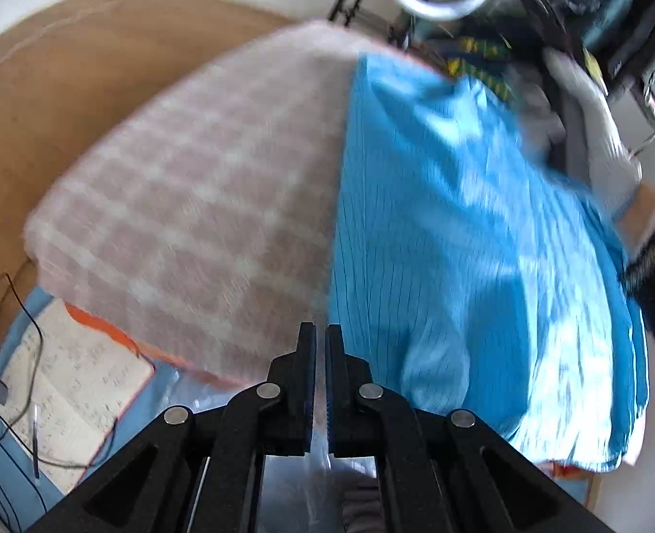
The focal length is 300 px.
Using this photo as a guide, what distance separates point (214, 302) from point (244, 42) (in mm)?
1125

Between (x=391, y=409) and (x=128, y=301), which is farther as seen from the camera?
(x=128, y=301)

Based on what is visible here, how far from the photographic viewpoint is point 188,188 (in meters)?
0.174

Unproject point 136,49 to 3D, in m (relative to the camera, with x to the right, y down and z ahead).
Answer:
(-0.626, -0.710, 0.615)

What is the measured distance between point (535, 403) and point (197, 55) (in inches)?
43.54

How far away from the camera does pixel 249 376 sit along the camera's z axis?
0.136m

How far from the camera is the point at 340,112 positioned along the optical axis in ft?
0.883

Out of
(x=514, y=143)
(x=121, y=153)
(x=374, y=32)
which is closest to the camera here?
(x=121, y=153)

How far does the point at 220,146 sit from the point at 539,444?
0.349 metres

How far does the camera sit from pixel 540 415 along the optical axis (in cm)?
17.2

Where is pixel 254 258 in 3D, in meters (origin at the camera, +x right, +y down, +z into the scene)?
(-0.042, -0.004, 0.166)

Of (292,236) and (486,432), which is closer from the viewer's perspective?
(486,432)

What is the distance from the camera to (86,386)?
26.2cm

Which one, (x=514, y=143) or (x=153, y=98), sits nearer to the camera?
(x=514, y=143)

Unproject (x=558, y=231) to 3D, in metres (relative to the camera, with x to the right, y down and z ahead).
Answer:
(0.333, -0.046, 0.328)

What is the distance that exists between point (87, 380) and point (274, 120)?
0.385 meters

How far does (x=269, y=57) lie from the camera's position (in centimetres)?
29.2

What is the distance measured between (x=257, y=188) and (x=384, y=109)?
0.168 m

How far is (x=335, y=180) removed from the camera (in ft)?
0.711

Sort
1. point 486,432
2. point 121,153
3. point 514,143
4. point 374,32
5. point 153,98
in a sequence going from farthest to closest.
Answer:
point 374,32 → point 153,98 → point 514,143 → point 121,153 → point 486,432

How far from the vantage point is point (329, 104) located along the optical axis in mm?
270

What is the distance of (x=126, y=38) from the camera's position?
2.040ft

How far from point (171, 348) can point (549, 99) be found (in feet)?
1.064
